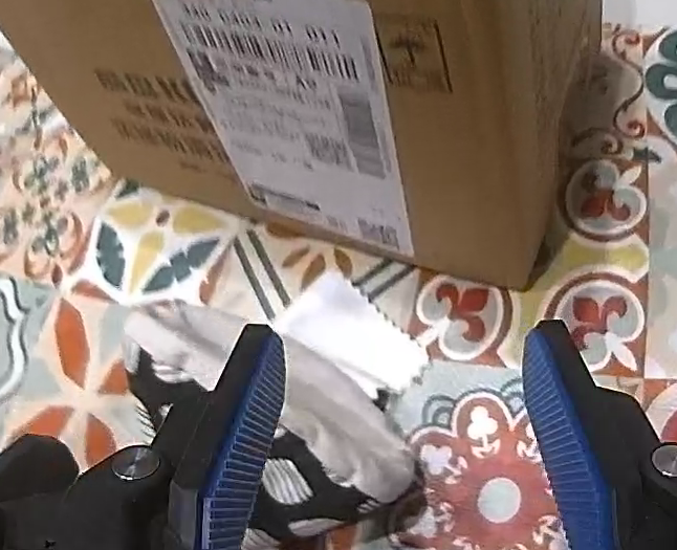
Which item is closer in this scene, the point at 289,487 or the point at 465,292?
the point at 289,487

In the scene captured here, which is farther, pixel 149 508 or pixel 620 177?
pixel 620 177

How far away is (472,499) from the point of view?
0.207 meters

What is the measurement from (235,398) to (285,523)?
110mm

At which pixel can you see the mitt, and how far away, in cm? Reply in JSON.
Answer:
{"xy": [336, 414], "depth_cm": 18.7}

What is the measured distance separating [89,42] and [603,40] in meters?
0.238

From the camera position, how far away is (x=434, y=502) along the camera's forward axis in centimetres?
21.1

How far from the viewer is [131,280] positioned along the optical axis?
29.6cm

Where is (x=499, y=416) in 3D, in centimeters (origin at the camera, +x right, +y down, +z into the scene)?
(5.5, 5.1, 21.8)

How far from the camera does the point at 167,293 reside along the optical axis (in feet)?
0.937

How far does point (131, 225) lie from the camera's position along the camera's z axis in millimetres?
313

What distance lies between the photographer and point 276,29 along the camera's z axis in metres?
0.157

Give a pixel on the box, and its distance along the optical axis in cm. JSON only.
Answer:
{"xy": [327, 35], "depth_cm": 15.0}

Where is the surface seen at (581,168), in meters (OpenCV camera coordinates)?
(0.102, -0.043, 0.256)

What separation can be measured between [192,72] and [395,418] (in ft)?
0.451

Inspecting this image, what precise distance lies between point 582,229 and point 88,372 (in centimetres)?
22.1

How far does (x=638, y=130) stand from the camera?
256 mm

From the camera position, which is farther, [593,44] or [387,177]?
[593,44]

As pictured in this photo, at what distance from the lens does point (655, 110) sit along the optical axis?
0.258 metres
